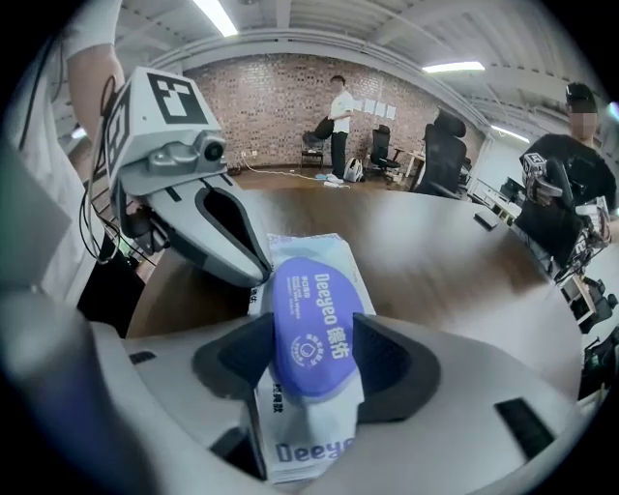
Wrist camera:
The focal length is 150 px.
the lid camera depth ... 4.6in
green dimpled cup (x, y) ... not visible
